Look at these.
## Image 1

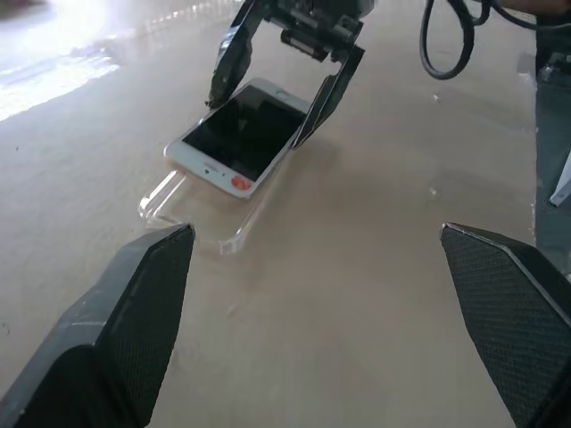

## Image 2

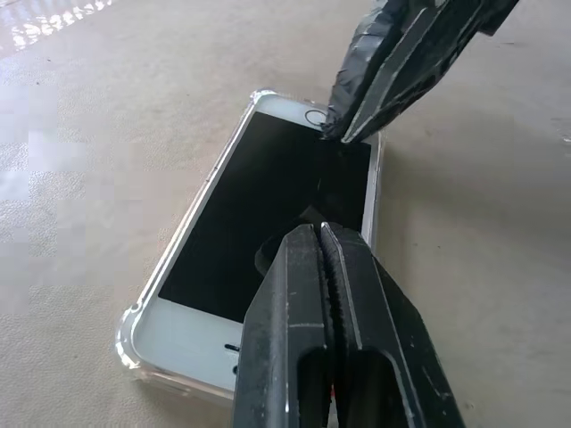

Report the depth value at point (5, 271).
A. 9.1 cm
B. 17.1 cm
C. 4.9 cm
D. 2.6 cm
A
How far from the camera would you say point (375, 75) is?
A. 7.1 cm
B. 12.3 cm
B
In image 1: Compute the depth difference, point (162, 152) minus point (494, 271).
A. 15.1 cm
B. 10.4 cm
A
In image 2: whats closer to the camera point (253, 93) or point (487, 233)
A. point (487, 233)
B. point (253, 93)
A
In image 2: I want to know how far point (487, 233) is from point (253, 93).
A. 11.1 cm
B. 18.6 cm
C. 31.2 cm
A
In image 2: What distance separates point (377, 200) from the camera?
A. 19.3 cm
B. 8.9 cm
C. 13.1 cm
C
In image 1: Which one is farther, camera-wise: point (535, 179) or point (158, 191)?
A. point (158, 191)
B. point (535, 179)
B
